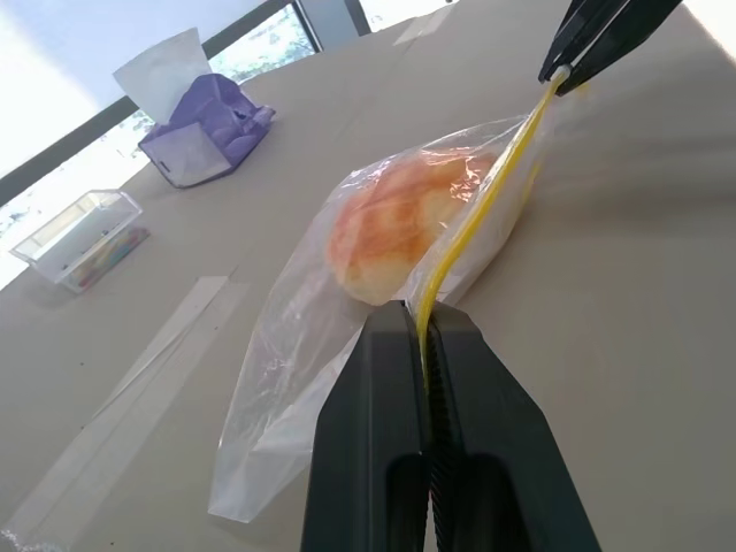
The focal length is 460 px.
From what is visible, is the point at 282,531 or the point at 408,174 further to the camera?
the point at 408,174

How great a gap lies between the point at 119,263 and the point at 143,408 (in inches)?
8.94

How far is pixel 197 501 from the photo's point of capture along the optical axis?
0.566 feet

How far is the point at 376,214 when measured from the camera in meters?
0.20

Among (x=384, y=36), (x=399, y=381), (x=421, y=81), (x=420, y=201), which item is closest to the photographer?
(x=399, y=381)

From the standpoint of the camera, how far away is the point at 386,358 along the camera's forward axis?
7.2cm

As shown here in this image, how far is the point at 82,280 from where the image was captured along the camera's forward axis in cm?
40.0

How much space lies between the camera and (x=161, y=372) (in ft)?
0.83

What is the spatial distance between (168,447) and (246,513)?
0.218 feet

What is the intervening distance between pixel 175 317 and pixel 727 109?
317 mm

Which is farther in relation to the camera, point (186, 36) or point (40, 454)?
point (186, 36)

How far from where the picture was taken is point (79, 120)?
714 mm

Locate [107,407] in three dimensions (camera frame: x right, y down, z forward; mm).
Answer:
(-145, 70, 251)

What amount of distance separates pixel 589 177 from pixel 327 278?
13.4 cm

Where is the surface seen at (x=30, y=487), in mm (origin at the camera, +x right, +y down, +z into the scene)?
(-172, 105, 230)

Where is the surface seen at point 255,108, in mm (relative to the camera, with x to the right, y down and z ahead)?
(-123, -192, 501)

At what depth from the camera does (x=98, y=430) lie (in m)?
0.24

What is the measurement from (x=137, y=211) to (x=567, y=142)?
14.66 inches

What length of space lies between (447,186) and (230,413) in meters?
0.14

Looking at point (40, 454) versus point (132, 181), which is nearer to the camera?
point (40, 454)

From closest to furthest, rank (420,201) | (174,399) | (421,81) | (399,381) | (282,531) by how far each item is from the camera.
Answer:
(399,381)
(282,531)
(420,201)
(174,399)
(421,81)

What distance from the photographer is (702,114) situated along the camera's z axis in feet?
0.68

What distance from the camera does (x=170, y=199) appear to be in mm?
487
